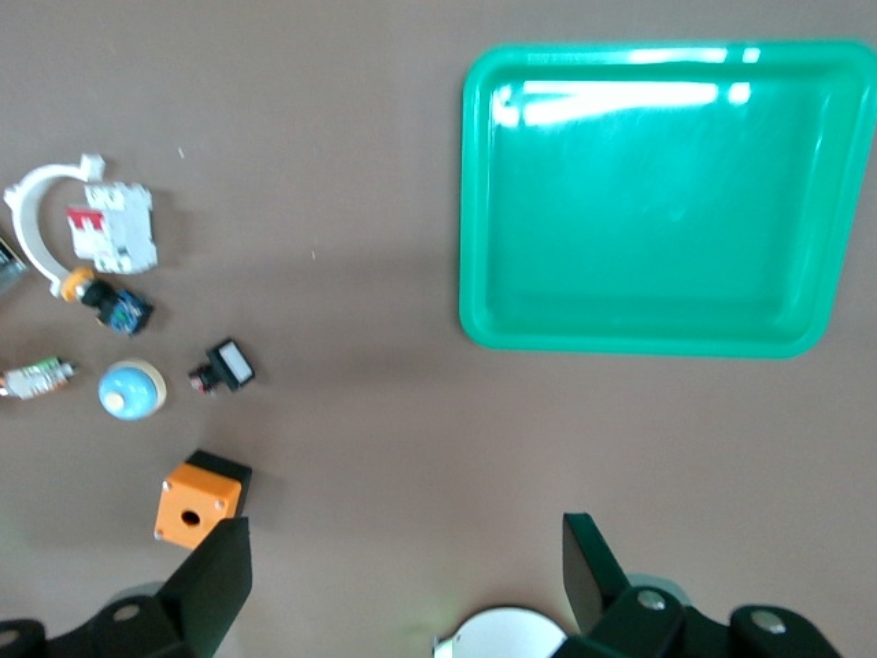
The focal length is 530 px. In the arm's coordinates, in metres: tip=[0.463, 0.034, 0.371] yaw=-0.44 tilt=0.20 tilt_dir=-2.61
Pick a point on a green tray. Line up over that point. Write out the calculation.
Green tray: at (659, 192)
Spot straight below the gripper: (469, 289)
Gap right in the picture ≈ 0.171 m
Gap up in the picture ≈ 0.089 m
Picture right, in the arm's axes = (cos(yaw), sin(yaw)) = (cos(-0.44), sin(-0.44)) = (0.905, -0.426)
Picture up, in the arm's axes = (-sin(yaw), cos(yaw)) = (0.426, 0.905)
Move = gap right × picture right + gap up × picture up = 0.171 × (0.905, -0.426) + 0.089 × (0.426, 0.905) = (0.193, 0.008) m
Target = tip + move = (0.463, 0.034) + (0.193, 0.008) = (0.656, 0.042) m
Length of the move = √(0.193² + 0.008²) = 0.193 m
Lined up already (within 0.02 m)? 0.193 ≥ 0.02, so no
